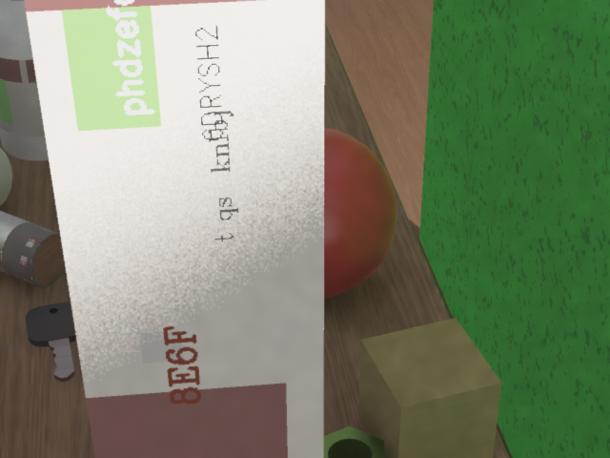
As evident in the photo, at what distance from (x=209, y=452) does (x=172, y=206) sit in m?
0.066

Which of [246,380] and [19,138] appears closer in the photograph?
[246,380]

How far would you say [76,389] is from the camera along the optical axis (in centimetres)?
47.9

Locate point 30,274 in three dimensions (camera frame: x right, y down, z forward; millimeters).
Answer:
(-123, 20, 522)

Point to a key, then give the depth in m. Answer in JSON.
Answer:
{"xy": [53, 335], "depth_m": 0.503}

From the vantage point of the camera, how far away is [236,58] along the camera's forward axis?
0.207 metres

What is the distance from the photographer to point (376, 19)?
2.340m

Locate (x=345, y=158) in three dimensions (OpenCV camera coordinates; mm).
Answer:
(17, -30, 493)

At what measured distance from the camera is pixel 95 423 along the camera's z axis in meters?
0.252

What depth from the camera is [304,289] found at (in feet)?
0.780

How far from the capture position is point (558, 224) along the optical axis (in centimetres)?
111.7

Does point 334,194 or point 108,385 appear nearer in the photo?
point 108,385

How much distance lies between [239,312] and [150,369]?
24 mm

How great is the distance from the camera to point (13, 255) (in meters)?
0.524

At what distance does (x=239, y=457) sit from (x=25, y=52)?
0.381 m

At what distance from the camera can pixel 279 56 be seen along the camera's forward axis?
0.207 metres

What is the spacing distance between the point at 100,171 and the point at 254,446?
79 millimetres

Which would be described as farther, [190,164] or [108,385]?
[108,385]
